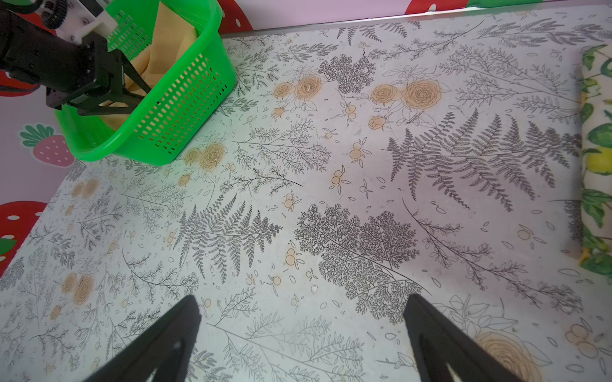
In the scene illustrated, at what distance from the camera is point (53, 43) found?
224 mm

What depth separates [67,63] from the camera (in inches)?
9.33

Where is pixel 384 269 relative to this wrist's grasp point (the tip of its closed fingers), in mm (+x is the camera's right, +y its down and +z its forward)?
(77, 21, 105)

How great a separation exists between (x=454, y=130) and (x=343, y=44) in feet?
0.64

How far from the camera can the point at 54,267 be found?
36.2 cm

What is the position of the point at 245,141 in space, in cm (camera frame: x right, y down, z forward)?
(-8.4, -6.2, 31.6)

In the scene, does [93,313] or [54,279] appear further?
[54,279]

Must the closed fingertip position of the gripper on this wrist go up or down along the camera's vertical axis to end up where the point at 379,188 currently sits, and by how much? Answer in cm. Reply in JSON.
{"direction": "up", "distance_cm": 5.0}

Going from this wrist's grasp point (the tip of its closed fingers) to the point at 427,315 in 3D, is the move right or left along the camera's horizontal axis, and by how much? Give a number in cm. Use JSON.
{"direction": "right", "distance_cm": 4.6}

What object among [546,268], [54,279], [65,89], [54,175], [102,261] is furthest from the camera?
[54,175]

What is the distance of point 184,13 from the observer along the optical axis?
0.38 metres

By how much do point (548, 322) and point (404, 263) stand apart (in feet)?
0.32

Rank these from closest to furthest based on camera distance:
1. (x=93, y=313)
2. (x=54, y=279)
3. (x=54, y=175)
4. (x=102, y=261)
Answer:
(x=93, y=313)
(x=102, y=261)
(x=54, y=279)
(x=54, y=175)

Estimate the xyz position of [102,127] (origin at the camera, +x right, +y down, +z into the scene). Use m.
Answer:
(-0.358, -0.100, 0.384)

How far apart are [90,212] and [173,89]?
0.28 meters

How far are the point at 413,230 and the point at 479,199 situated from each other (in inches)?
2.48

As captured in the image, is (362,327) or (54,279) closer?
(362,327)

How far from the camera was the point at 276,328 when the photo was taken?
8.43 inches

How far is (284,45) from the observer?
1.194 feet

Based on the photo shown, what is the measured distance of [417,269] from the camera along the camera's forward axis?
19.2cm

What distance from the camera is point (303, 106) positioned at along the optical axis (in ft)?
0.99

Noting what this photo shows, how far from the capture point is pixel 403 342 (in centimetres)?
17.8

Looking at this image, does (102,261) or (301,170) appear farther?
(102,261)

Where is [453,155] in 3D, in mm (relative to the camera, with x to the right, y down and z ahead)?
(152, -29, 215)

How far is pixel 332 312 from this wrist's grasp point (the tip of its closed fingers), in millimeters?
126

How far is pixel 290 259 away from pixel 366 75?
0.24 m

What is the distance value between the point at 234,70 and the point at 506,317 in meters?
0.43
